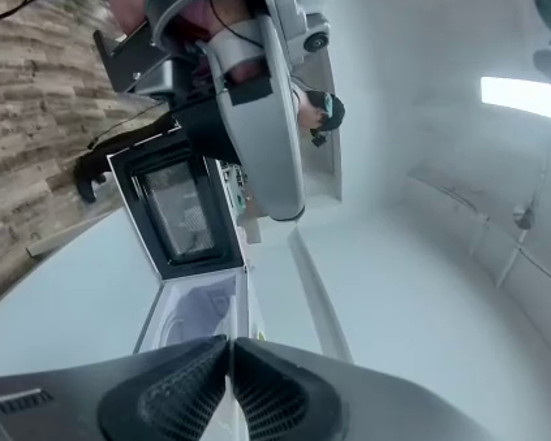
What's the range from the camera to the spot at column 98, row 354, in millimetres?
The distance between the lens and the spot at column 98, row 354 is 206 millimetres.
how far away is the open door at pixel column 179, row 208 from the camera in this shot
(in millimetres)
The open door at pixel column 179, row 208 lies at roughly 432 millimetres from the camera.
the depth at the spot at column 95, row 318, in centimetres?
In this image, the depth of the spot at column 95, row 318 is roughly 23.2 centimetres.
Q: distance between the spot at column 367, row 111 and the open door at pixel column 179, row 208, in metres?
The distance from the spot at column 367, row 111 to the open door at pixel column 179, row 208 is 2.610 metres.
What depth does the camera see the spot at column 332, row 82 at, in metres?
The distance from the camera to the spot at column 332, row 82 is 2.106 metres.
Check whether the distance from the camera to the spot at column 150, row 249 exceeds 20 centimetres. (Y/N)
Y.
